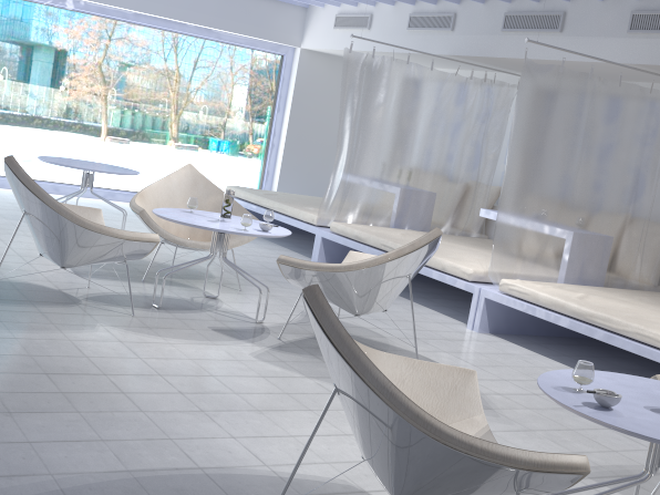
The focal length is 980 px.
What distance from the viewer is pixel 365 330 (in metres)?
6.04

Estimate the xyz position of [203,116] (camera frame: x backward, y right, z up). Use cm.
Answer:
(-1264, -163, 168)

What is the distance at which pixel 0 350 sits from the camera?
14.0ft

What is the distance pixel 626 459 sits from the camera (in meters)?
4.26

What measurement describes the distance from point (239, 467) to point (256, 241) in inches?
234

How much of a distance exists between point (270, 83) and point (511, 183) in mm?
6968

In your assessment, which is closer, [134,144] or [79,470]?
[79,470]

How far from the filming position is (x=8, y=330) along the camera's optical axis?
15.2 ft

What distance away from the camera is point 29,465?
10.1 ft

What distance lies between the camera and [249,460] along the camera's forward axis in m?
3.46

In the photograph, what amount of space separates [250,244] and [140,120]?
3.92m

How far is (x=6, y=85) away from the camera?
11360 mm

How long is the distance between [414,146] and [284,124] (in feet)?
9.66

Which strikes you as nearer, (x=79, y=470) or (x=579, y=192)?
(x=79, y=470)

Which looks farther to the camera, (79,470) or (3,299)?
(3,299)

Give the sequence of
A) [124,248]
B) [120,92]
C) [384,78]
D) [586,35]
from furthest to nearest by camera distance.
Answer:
[120,92] → [384,78] → [586,35] → [124,248]

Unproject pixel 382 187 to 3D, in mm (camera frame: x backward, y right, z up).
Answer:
(-8752, 471, 534)

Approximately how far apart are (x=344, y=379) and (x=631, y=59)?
16.7ft

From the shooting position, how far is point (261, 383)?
4459 millimetres

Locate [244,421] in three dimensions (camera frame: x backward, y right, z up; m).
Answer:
(-3.88, -0.34, -0.68)

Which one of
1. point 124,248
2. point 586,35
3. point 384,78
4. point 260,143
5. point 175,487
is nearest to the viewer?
point 175,487

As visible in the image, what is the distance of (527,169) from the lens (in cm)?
662

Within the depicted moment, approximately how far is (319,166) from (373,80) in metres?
3.21
